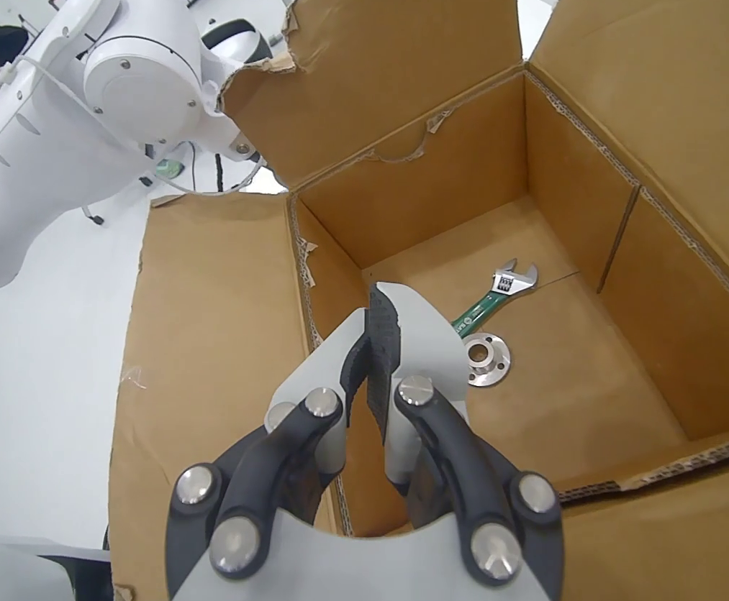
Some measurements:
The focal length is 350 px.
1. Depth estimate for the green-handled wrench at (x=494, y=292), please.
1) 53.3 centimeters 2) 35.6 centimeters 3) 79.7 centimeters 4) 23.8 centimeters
2) 35.6 centimeters
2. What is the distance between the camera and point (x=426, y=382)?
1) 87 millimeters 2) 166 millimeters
1) 87 millimeters
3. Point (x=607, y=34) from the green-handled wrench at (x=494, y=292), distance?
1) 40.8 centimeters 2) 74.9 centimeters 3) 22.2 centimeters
3) 22.2 centimeters
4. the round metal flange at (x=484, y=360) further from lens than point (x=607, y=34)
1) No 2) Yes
2) Yes
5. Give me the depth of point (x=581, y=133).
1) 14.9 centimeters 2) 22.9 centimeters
2) 22.9 centimeters
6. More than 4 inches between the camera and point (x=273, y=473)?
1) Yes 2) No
2) No
